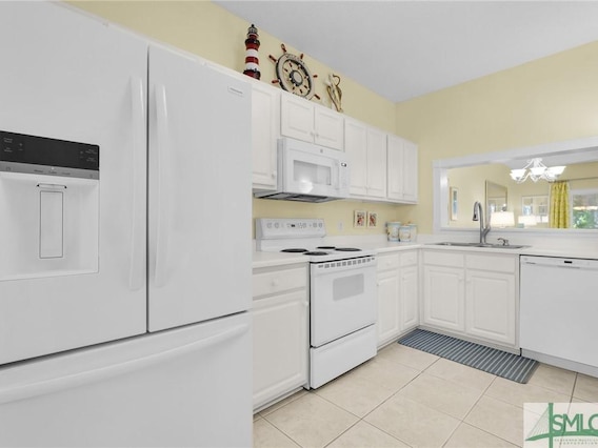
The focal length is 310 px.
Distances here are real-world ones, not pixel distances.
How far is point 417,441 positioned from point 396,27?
2977 mm

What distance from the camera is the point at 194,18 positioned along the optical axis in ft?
7.36

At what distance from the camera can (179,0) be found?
2167 millimetres

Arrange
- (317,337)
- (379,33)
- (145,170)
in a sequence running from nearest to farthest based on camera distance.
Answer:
(145,170), (317,337), (379,33)

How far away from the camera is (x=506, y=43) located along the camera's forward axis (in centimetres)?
283

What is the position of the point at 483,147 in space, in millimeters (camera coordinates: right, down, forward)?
(2038, -842, 3446)

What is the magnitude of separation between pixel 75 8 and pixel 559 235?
162 inches

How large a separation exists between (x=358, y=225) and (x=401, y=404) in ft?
6.39

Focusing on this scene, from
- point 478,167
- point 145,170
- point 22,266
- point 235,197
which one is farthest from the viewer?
point 478,167

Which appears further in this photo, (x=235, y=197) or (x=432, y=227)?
(x=432, y=227)

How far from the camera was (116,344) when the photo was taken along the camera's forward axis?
38.5 inches

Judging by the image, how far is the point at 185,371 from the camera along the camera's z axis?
1.14m

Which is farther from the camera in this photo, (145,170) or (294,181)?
(294,181)

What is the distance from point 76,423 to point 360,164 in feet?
9.41

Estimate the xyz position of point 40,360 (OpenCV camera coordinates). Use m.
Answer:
(-0.73, 0.38, 0.86)

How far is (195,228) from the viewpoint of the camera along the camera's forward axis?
3.76 feet

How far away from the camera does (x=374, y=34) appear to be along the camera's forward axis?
2.70 m

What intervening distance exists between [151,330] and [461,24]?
3113 millimetres

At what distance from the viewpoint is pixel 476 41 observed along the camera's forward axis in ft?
9.17

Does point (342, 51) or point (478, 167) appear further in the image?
point (478, 167)

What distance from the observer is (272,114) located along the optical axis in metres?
2.39

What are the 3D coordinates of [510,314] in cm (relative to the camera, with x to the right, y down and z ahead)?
(186, 80, 275)

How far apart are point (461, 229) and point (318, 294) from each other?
2271 mm
